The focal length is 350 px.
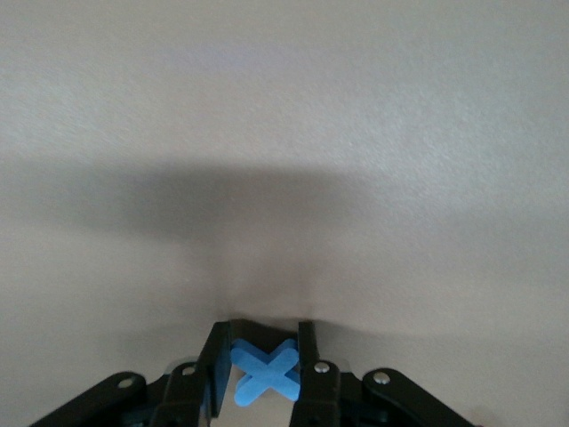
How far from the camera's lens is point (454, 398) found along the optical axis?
0.512 feet

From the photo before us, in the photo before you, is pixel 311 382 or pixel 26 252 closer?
pixel 311 382

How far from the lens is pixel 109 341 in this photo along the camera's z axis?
16.3cm

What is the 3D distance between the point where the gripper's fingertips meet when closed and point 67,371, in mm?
98

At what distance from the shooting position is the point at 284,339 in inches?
6.20

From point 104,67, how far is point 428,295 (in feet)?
0.565

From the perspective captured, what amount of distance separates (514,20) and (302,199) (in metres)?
0.109

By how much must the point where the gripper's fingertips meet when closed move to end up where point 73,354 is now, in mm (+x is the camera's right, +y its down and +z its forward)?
(-92, 8, 1)

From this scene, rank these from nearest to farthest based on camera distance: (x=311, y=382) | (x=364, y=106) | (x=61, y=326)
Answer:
(x=311, y=382)
(x=364, y=106)
(x=61, y=326)

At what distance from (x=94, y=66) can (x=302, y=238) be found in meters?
0.116

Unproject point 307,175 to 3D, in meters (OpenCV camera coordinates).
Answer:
(0.009, -0.017, 0.147)

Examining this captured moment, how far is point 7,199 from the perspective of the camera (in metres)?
0.157

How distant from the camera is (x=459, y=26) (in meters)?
0.136

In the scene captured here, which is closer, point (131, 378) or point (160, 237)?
point (131, 378)

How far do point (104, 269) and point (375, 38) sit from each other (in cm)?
15.5

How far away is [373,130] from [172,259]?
10.4 centimetres

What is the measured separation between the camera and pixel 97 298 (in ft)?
0.526

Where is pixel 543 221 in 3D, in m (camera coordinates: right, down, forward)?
(0.108, 0.003, 0.143)

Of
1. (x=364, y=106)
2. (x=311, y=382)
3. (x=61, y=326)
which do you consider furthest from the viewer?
(x=61, y=326)

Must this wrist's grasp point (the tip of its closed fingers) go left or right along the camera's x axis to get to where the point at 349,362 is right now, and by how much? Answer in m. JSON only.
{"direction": "right", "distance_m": 0.040}

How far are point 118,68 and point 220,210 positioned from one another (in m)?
0.074

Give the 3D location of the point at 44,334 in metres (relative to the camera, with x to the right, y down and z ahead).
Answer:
(-0.117, 0.058, 0.164)

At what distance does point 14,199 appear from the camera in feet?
0.513

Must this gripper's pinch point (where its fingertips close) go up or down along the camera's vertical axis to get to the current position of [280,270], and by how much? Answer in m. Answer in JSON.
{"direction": "up", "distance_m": 0.035}

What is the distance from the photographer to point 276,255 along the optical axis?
152 millimetres

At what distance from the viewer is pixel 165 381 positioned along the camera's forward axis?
0.118m

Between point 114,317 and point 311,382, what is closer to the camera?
point 311,382
